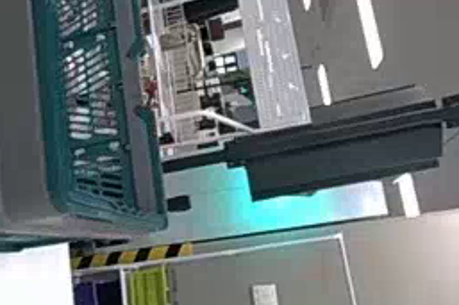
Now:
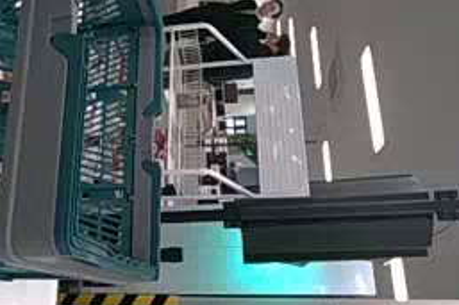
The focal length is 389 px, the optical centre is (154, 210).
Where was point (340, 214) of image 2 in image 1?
[345, 137]
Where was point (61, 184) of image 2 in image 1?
[46, 136]
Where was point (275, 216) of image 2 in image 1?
[279, 149]
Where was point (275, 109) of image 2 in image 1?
[266, 37]
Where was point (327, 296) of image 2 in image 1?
[338, 223]
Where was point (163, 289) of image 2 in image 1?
[176, 239]
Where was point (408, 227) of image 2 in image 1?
[417, 139]
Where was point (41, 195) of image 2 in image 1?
[27, 151]
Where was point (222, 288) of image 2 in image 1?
[233, 229]
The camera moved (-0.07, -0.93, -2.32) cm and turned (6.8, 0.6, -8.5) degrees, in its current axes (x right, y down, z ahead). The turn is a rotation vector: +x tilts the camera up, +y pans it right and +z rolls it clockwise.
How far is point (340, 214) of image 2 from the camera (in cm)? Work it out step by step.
Match in image 1: (345, 137)
Lens distortion: small
With the camera's turn undone = (345, 137) rotated by (-6.8, -0.6, 8.5) degrees = (343, 212)
Disparity in x = 343 - 340 = 3 px, too small to triangulate
Depth by eye ≈ 147.6 cm
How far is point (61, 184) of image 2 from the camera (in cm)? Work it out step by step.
Match in image 1: (46, 136)
Lens distortion: small
With the camera's turn undone = (46, 136) rotated by (-6.8, -0.6, 8.5) degrees = (52, 168)
Disparity in y = 168 - 184 = -16 px
Pixels from centre = 168 - 210 = -42 px
Depth = (focal length * move down - pixels from centre * move ahead) / disparity = (389 * (-0.93) - (-42) * (-2.32)) / (-16) = (-361.77 - 97.44) / (-16) = -459.21 / (-16) = 28.7 cm
